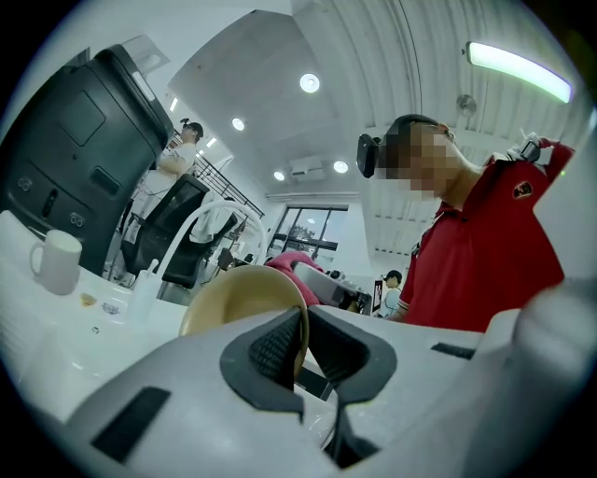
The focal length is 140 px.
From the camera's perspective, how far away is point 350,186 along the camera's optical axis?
418.8 cm

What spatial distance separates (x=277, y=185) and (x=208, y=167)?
2.672 m

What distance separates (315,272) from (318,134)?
4.084 meters

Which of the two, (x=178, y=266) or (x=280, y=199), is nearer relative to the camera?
(x=178, y=266)

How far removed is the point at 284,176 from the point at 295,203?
3.820 ft

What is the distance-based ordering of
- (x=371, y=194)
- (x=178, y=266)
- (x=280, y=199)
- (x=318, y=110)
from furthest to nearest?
(x=280, y=199) > (x=318, y=110) > (x=371, y=194) > (x=178, y=266)

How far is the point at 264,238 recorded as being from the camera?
0.293 meters

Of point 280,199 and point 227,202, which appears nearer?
point 227,202

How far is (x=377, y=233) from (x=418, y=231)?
835mm

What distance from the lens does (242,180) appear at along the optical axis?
4.901 meters

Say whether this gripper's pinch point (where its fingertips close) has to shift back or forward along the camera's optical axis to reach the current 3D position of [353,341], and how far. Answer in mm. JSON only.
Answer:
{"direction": "back", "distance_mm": 50}

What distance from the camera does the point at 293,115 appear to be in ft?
9.584

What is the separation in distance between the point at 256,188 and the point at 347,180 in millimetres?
3608

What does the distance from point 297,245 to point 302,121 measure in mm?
3823

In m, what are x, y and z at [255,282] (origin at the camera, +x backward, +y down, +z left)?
(-0.127, 0.043, 0.043)

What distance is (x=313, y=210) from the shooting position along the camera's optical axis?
5.315m

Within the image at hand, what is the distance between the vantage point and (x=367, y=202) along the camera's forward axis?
2.142 metres

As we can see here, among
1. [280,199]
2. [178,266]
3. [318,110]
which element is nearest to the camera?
[178,266]

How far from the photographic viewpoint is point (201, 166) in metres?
3.906

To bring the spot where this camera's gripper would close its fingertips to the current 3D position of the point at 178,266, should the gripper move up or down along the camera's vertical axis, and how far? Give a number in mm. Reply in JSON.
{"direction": "down", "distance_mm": 133}

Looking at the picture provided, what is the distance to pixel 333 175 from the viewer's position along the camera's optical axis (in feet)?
13.486

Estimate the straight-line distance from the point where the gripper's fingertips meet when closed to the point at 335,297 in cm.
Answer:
6.6

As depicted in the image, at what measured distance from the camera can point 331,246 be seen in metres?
4.456

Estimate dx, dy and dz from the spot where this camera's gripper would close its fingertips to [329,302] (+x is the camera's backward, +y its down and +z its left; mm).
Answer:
(-49, 27, -28)

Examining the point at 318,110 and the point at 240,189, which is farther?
the point at 240,189

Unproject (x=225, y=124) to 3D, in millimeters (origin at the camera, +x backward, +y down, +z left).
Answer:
(-3595, -3714, 2473)

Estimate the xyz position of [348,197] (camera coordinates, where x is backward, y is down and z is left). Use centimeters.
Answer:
(-432.2, -127.0, -156.2)
